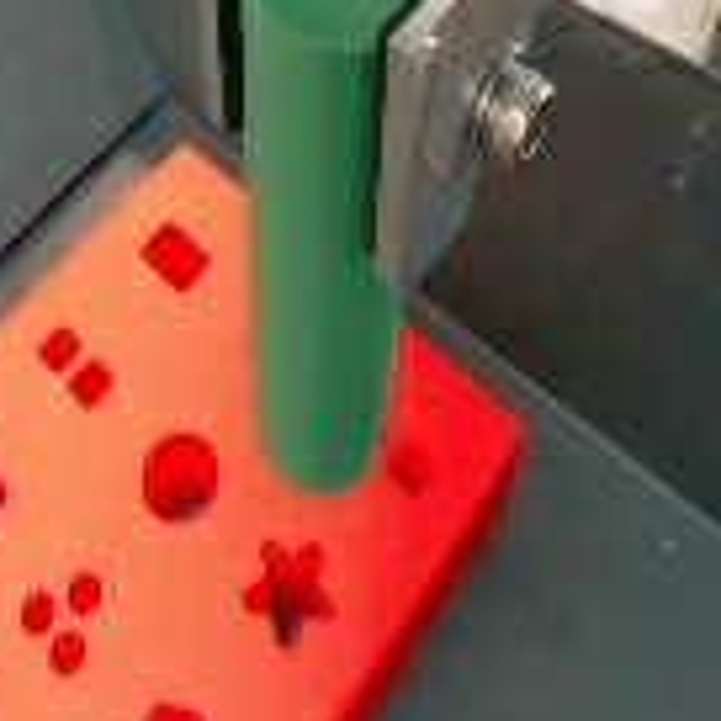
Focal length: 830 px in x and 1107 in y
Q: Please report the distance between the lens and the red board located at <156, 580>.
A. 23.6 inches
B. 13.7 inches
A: B
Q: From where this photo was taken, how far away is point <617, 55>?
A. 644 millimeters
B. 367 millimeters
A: B
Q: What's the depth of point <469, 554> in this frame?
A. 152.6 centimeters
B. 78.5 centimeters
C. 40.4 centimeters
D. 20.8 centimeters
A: C
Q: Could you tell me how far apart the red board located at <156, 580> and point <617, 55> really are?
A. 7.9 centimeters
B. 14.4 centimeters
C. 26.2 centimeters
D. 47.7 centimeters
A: C
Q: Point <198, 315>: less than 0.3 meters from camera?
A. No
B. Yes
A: A
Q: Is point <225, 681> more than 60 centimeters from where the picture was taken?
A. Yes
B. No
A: B
